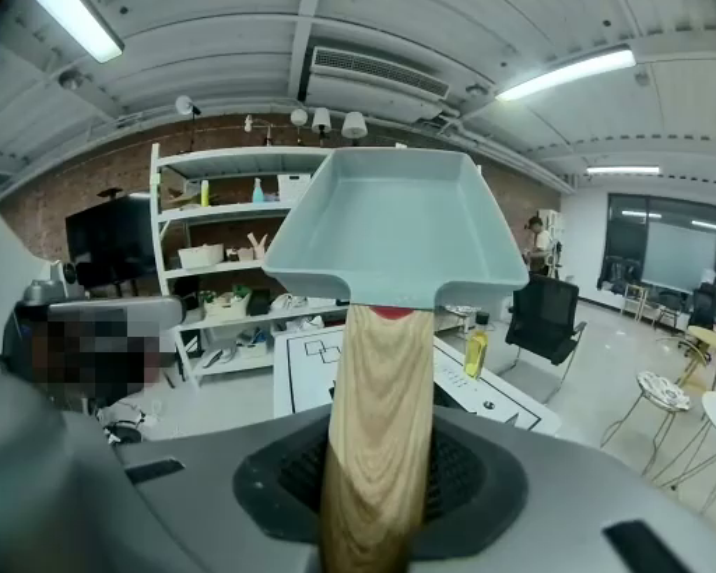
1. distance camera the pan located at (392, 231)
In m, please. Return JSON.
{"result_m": 0.17}
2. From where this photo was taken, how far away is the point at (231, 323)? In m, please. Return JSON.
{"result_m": 1.59}
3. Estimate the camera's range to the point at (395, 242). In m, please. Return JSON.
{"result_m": 0.17}
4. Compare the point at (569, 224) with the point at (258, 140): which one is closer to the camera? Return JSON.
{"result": "point at (258, 140)"}
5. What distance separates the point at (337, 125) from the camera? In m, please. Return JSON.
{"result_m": 2.14}
